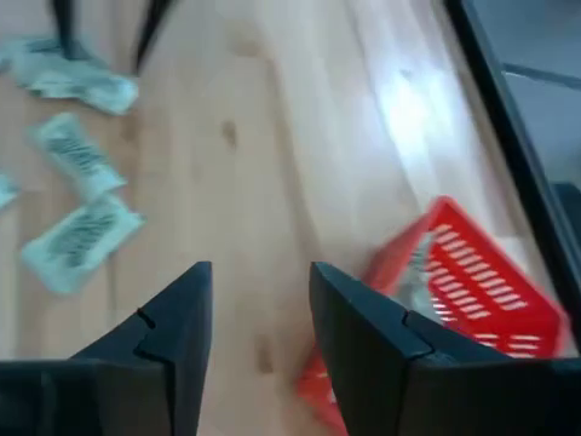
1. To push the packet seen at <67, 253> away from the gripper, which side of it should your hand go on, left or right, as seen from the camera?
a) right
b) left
a
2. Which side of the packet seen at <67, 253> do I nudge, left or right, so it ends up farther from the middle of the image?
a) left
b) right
b
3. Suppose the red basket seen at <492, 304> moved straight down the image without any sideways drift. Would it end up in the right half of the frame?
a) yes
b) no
a
